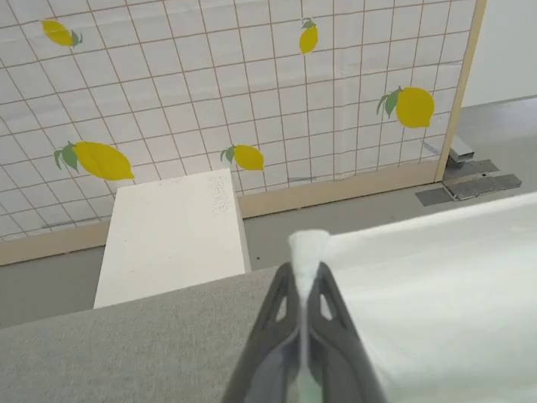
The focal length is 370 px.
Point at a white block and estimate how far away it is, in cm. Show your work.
Pixel: (174, 239)
Edge pixels: (105, 248), (241, 217)
Apparent size = sqrt((241 - 105)^2 + (248 - 217)^2) = 139 px
Real size: about 23.3 cm
Distance from the camera = focal length * real size / apparent size = 370 * 23.3 / 139 = 62.0 cm
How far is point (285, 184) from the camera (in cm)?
79.8
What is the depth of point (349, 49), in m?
0.619
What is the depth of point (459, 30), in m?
0.627
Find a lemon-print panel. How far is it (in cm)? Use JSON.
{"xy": [110, 103], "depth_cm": 60.5}
